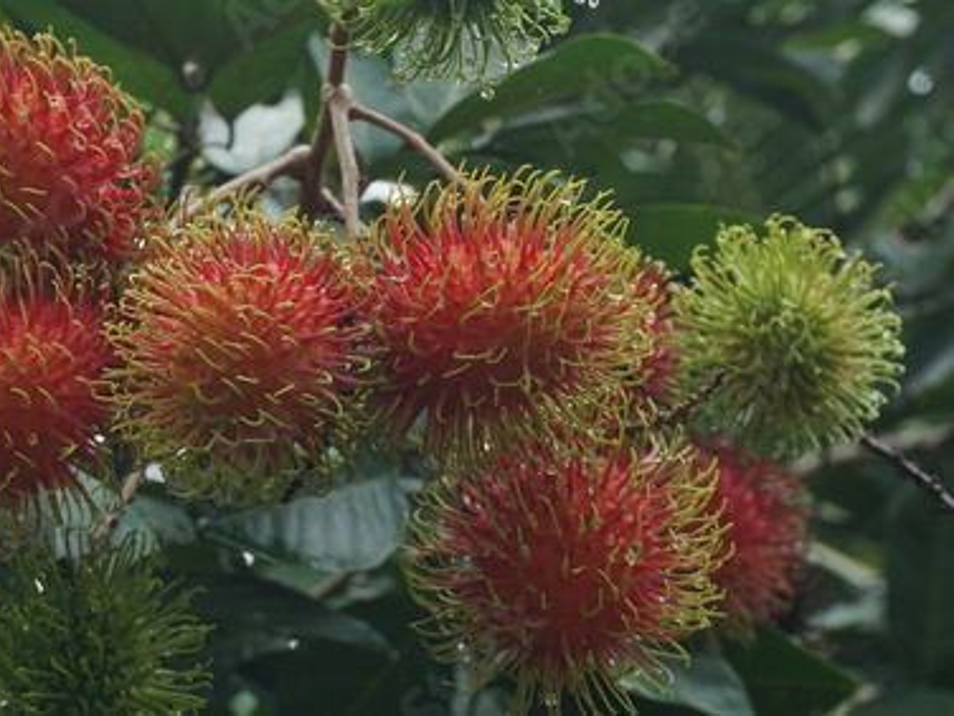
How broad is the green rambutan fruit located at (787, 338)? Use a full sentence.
The green rambutan fruit located at (787, 338) is roughly 1.9 in across.
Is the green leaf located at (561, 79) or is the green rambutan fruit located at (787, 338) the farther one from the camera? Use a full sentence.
In this photo, of the green leaf located at (561, 79) and the green rambutan fruit located at (787, 338), the more distant one is the green leaf.
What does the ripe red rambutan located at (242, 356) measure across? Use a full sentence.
Side to side, the width of the ripe red rambutan located at (242, 356) is about 2.2 in.
